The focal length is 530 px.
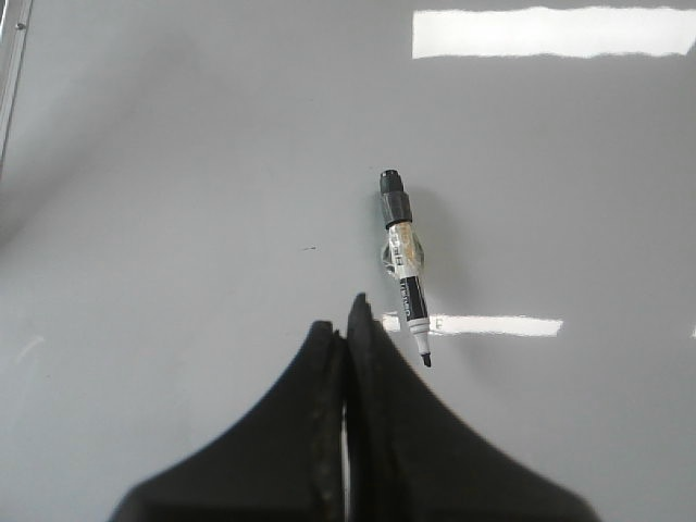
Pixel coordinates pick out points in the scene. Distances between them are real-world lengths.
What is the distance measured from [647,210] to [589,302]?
8.4 centimetres

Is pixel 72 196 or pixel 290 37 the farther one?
pixel 290 37

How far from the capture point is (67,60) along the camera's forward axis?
0.416 meters

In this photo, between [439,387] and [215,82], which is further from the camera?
[215,82]

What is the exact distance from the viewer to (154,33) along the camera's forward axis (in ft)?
1.388

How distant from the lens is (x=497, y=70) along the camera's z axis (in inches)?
16.62

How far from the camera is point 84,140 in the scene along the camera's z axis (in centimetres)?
40.2

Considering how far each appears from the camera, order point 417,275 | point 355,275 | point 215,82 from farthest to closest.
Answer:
point 215,82 → point 355,275 → point 417,275

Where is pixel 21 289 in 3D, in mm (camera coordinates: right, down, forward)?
(-229, 37, 376)

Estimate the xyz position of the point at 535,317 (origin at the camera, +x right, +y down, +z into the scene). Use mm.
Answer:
(131, 56, 377)

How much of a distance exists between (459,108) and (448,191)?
69 millimetres

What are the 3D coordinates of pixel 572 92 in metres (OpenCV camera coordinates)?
(0.174, -0.112, 0.418)

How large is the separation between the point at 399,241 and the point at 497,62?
0.175 meters

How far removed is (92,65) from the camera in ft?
1.363

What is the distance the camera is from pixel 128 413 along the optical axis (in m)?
0.358

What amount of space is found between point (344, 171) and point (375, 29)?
0.400 feet

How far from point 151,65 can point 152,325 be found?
0.200m

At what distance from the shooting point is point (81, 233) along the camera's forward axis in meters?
0.386

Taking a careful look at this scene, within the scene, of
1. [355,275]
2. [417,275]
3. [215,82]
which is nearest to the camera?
[417,275]

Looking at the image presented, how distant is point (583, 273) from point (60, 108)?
40.6 cm

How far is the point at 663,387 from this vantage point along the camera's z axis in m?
0.366

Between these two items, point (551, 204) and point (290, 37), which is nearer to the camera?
point (551, 204)

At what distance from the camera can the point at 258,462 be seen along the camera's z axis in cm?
6.5
